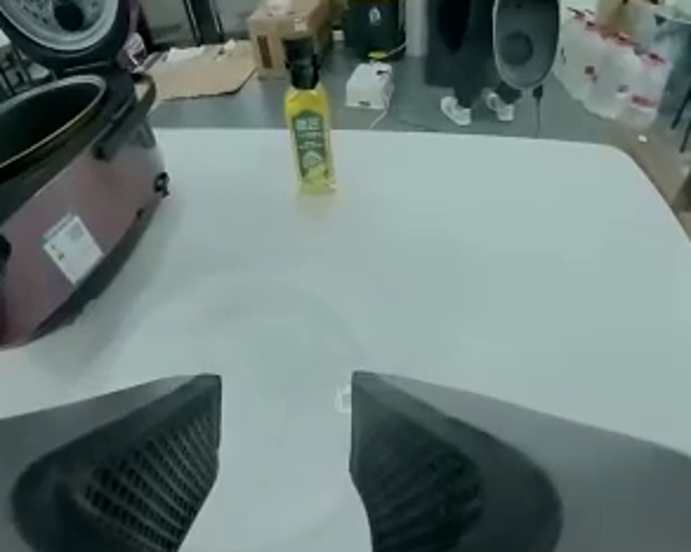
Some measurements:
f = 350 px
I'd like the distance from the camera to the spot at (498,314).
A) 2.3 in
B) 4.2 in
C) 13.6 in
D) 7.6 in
C)
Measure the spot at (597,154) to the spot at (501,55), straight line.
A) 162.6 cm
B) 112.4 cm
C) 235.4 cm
B)
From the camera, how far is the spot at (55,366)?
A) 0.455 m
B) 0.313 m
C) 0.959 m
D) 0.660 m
B)
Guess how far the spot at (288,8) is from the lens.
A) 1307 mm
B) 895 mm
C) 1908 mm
C)
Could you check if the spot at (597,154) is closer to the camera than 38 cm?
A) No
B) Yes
A)
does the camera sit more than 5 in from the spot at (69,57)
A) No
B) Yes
B)
